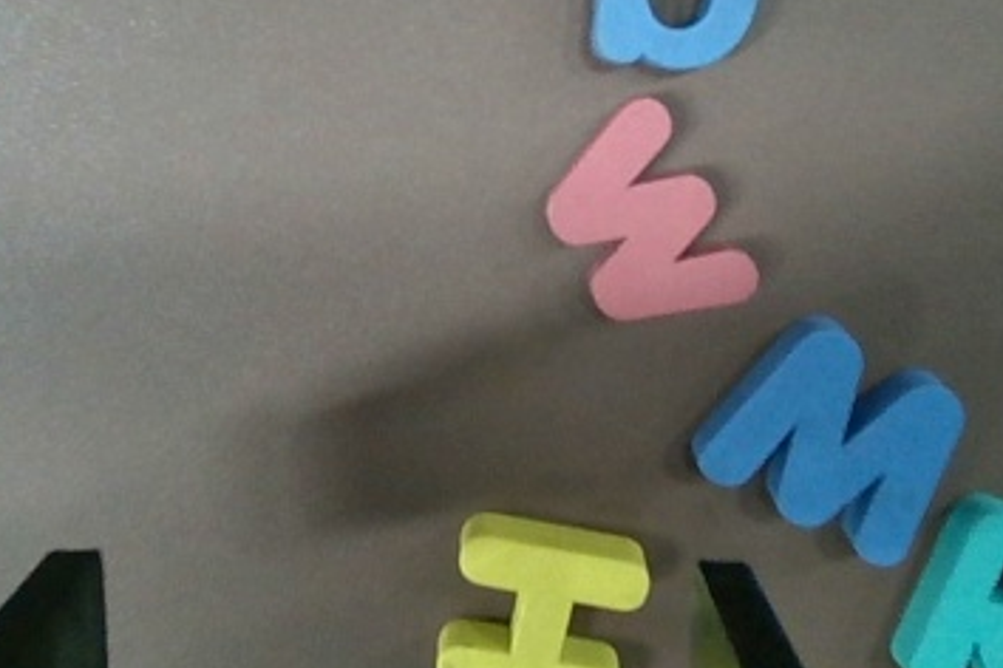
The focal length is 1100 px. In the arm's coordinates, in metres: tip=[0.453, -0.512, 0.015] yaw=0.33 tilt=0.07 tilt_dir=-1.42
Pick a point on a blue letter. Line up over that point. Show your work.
Blue letter: pixel (871, 462)
Spot straight below the gripper: (409, 551)
Offset right in the image ≈ 0.074 m
Offset up in the image ≈ 0.019 m
Image right, in the arm's axes = (cos(yaw), sin(yaw)) = (cos(0.33), sin(0.33)) = (0.946, 0.324)
Image up, in the arm's axes = (-sin(yaw), cos(yaw)) = (-0.324, 0.946)
Move = offset right × image right + offset up × image up = 0.074 × (0.946, 0.324) + 0.019 × (-0.324, 0.946) = (0.064, 0.042) m
Target = tip + move = (0.453, -0.512) + (0.064, 0.042) = (0.517, -0.470) m
Length of the move = √(0.064² + 0.042²) = 0.077 m
Lined up already (within 0.02 m)? 0.077 ≥ 0.02, so no
